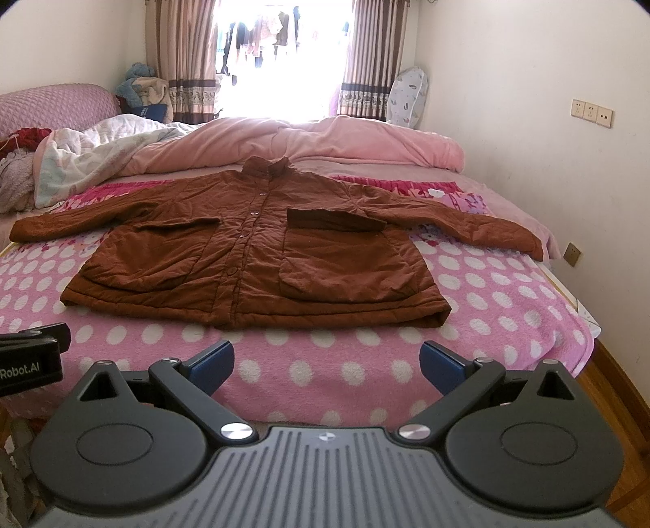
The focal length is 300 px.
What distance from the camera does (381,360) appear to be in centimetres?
33.3

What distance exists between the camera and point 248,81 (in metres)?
2.642

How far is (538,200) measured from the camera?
3.894ft

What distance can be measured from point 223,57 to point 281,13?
750 mm

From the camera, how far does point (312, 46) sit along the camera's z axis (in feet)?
8.083

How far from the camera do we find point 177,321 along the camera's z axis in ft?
1.207

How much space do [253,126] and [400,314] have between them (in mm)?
932

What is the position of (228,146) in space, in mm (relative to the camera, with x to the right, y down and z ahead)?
(-340, -448, 962)

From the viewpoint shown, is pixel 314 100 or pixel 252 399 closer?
pixel 252 399

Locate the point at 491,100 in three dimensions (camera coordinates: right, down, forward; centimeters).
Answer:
(99.2, -105.8, 143.7)

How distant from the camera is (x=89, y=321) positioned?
0.349 meters

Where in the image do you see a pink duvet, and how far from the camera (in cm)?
(365,140), 107.6 cm

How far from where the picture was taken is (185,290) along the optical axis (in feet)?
1.271

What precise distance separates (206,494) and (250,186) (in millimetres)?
754

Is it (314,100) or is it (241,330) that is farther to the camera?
(314,100)

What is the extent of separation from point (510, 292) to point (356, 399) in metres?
0.318

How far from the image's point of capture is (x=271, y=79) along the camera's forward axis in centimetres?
266.6

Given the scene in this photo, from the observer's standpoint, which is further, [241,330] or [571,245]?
[571,245]
